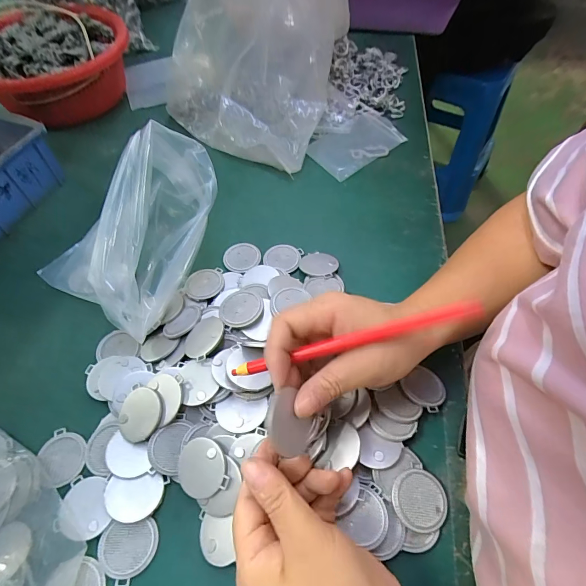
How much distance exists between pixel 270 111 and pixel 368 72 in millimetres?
183

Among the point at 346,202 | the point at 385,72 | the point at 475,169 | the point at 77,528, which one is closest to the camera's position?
the point at 77,528

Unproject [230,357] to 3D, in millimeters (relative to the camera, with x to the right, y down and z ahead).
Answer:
(-51, 53, 295)

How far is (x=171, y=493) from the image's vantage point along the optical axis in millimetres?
277

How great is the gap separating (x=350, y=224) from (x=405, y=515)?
0.293 metres

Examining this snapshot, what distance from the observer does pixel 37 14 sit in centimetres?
50.1

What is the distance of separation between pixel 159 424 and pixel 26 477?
100 millimetres

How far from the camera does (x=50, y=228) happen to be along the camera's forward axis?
43.9 cm

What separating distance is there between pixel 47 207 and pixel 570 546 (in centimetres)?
56.9

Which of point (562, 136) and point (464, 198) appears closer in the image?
point (464, 198)

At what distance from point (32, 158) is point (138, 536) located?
0.425 metres

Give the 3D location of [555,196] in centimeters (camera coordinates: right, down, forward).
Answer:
(17.8, -6.5, 24.5)

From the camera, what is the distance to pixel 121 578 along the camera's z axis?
0.249 m

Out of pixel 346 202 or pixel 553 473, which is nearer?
pixel 553 473

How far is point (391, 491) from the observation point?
0.264 meters

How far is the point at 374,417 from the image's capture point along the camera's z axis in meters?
0.284

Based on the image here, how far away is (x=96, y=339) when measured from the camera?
13.73 inches

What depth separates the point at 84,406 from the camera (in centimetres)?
31.4

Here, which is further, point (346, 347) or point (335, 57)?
point (335, 57)

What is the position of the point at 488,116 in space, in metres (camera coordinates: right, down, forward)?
(0.588, -0.530, 1.087)

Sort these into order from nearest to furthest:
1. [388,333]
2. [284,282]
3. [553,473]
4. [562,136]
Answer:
[553,473], [388,333], [284,282], [562,136]

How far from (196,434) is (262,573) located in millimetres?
125

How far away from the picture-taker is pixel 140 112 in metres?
0.567
